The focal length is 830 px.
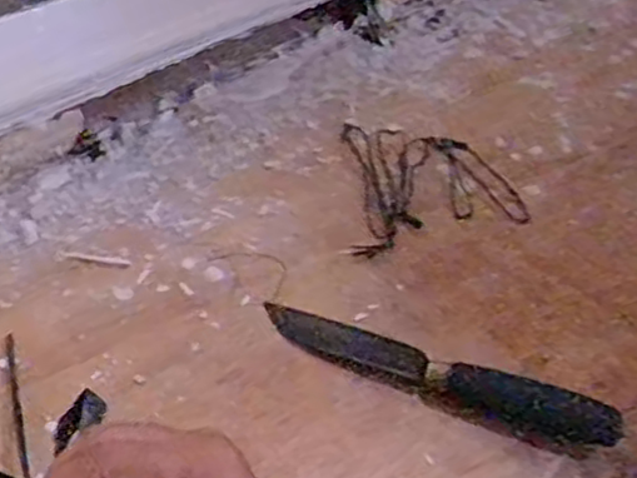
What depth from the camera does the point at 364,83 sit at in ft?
2.495

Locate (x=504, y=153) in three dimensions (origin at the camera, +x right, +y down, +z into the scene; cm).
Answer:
(15.3, -7.3, 72.2)

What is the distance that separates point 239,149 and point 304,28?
0.185 metres

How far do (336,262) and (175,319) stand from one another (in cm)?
13.0

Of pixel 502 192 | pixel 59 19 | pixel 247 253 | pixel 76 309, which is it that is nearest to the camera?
pixel 76 309

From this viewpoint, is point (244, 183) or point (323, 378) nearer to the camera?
point (323, 378)

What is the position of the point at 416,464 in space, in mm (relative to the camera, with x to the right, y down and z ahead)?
(53, 127, 491)

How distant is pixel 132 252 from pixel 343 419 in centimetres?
18.4

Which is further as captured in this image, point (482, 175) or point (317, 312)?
point (482, 175)

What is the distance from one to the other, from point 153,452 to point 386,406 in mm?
239

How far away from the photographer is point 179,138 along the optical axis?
25.97 inches

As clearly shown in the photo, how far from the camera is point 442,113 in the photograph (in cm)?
75.4

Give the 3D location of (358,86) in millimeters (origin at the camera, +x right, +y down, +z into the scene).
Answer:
(34, -136, 749)

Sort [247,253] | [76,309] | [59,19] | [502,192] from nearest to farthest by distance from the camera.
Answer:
1. [76,309]
2. [247,253]
3. [502,192]
4. [59,19]

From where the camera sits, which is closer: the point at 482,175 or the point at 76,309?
the point at 76,309

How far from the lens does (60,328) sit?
503 millimetres

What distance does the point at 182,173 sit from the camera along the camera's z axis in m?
0.631

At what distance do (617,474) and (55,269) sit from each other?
1.192 ft

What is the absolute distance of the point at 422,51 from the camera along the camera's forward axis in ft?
2.687

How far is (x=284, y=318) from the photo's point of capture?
1.802ft

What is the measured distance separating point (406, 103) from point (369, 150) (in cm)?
9.0

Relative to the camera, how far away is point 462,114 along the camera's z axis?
759 mm

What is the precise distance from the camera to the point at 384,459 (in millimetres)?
489
